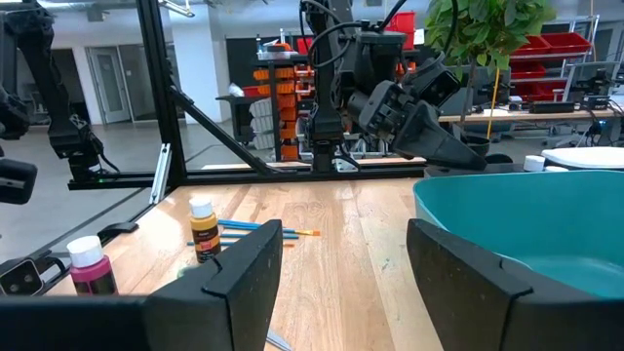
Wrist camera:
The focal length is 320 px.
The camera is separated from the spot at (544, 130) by 3.818 meters.
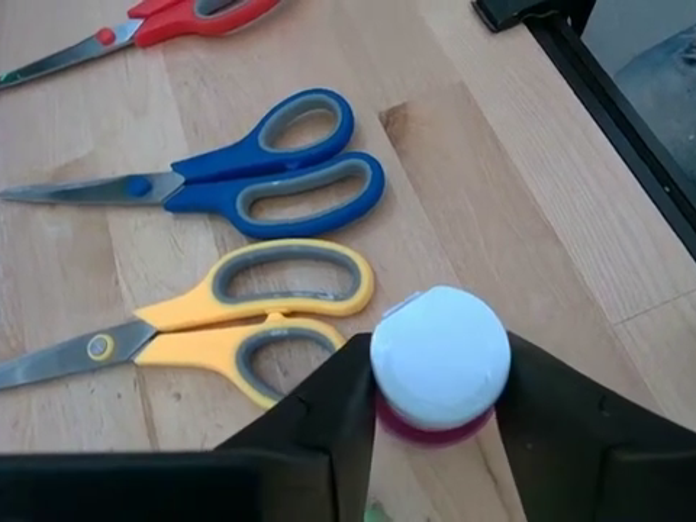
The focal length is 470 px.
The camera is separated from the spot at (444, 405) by 0.082 meters.
